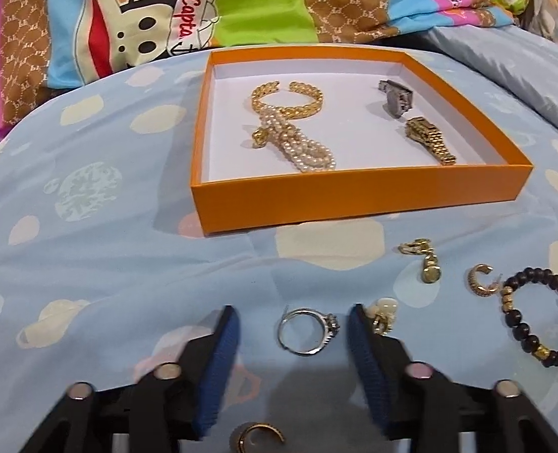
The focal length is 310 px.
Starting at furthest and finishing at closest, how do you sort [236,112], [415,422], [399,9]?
[399,9] → [236,112] → [415,422]

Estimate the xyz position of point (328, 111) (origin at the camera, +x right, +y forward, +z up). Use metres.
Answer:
(0.039, 0.236, 0.093)

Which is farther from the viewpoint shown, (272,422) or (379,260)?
(379,260)

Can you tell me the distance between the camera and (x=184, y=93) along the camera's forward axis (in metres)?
0.262

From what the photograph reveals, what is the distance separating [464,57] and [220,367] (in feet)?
1.685

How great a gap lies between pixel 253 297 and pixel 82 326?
8.4 centimetres

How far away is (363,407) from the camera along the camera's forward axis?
3.93 inches

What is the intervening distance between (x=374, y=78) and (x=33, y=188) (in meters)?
0.330

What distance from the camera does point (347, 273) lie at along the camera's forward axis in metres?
0.138

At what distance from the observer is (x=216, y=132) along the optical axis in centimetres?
21.3

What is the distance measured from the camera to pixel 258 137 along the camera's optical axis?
200 millimetres

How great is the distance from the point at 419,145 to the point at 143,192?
193mm

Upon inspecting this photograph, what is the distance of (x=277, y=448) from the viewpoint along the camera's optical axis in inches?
3.56

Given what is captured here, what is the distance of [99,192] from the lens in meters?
0.176

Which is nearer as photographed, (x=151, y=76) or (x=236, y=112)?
(x=236, y=112)

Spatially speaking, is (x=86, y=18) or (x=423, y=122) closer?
(x=423, y=122)

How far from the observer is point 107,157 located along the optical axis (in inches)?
7.85

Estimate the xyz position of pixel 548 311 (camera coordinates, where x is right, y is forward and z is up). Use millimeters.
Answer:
(145, 116, -46)

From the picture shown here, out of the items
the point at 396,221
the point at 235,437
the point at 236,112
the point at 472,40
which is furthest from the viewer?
the point at 472,40

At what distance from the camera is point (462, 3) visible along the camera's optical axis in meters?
0.430

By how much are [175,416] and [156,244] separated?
0.102m

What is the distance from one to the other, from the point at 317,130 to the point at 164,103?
0.141 meters

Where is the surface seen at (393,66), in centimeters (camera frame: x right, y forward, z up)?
(12.3, 29.0, 17.6)
